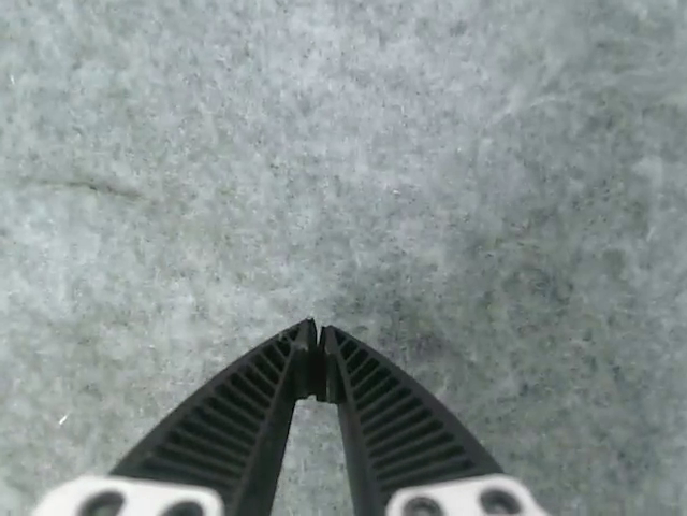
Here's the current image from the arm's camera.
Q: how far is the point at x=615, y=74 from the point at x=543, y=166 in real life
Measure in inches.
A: 1.3
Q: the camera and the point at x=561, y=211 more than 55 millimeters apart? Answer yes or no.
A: yes
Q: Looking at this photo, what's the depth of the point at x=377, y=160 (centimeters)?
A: 14.2
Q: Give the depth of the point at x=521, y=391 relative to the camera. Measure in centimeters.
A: 13.2
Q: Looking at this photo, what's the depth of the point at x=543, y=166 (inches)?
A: 5.4
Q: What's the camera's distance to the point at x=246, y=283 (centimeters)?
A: 14.0
